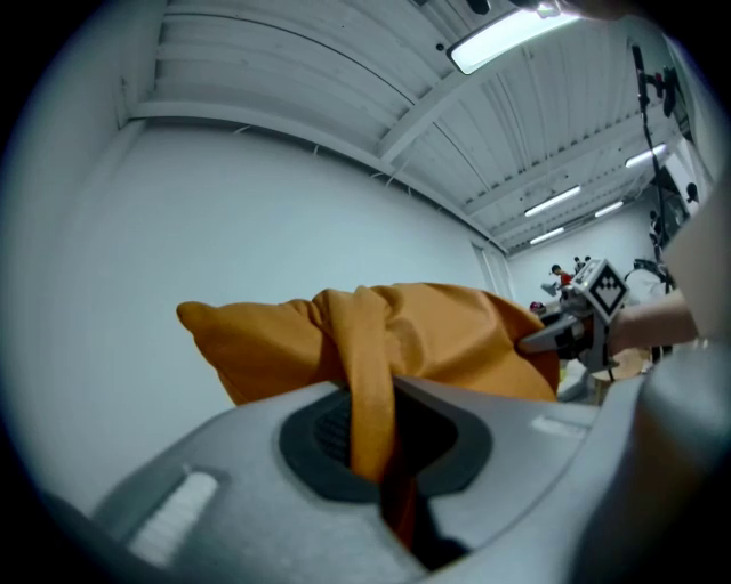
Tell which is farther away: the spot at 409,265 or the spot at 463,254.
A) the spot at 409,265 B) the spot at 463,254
B)
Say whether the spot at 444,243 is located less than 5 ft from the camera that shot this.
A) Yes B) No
B)
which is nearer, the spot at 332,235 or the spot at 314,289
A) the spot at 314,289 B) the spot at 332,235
A)
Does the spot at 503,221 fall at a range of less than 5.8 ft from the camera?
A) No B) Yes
A)
